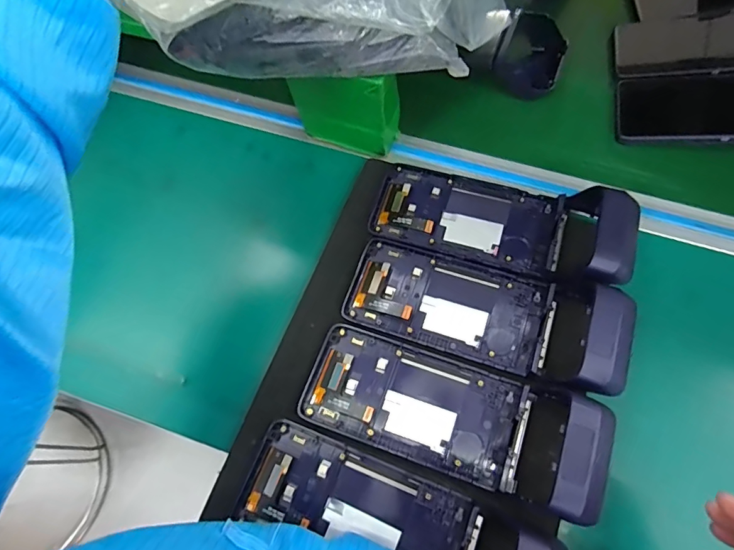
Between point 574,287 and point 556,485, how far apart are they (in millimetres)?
157

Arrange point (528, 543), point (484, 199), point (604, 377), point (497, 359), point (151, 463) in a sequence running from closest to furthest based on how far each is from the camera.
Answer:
point (528, 543) < point (604, 377) < point (497, 359) < point (484, 199) < point (151, 463)

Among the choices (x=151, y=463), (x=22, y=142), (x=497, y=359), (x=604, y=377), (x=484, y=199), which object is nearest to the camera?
(x=22, y=142)

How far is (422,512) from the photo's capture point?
0.309 m

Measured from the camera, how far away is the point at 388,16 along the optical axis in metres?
0.305

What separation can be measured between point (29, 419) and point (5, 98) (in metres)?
0.171

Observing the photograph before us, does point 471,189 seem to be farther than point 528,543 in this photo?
Yes

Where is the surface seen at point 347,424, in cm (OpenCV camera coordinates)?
(-1.4, 11.5, 33.8)

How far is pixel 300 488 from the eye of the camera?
0.328m

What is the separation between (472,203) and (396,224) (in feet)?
0.246

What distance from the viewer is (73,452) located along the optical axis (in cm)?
105.0

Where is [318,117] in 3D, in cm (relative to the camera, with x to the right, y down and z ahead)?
(-4.4, -15.1, 42.4)

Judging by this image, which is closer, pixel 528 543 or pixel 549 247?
pixel 528 543

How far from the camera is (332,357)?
14.16 inches

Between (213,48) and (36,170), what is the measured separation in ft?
0.447

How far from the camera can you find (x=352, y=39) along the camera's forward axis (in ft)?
1.027

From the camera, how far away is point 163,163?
470mm

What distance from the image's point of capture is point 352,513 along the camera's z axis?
31.9 cm

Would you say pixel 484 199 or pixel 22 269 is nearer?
pixel 22 269

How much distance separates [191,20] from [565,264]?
336mm

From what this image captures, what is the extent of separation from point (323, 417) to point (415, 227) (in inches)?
7.05

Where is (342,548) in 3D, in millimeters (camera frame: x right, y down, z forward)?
(-13, 159, 256)

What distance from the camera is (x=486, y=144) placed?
19.11 inches
